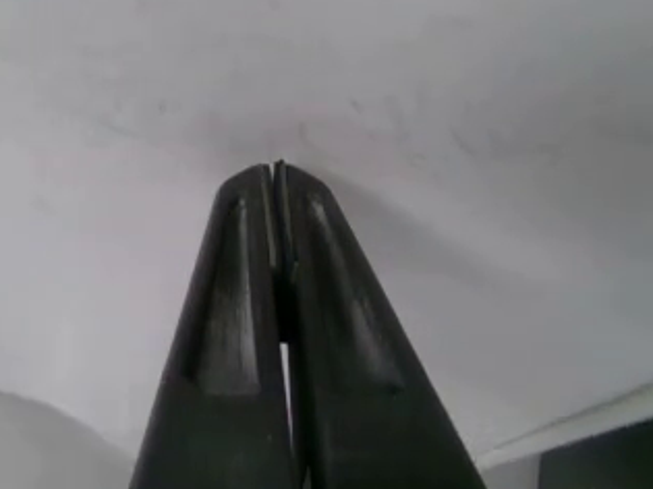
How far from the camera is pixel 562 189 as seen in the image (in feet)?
0.447

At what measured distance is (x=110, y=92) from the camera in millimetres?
127

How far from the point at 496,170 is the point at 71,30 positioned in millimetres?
82

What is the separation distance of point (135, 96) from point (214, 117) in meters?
0.016

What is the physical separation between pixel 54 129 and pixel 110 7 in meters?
0.045

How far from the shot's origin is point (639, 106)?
11.6cm

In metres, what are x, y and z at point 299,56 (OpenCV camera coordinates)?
(-0.005, -0.031, 0.112)

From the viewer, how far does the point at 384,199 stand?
0.148 m

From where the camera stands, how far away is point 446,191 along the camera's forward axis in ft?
0.467

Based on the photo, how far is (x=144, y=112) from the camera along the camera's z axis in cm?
13.1

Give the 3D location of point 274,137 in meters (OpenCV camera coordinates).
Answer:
(-0.010, -0.021, 0.132)

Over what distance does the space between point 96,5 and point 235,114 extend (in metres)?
0.033

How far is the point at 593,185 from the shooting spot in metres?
0.135

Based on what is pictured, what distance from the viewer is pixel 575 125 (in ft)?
0.390

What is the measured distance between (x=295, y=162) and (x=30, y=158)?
0.226ft

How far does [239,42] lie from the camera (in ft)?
0.364

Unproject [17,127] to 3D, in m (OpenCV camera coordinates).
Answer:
(-0.069, -0.026, 0.144)
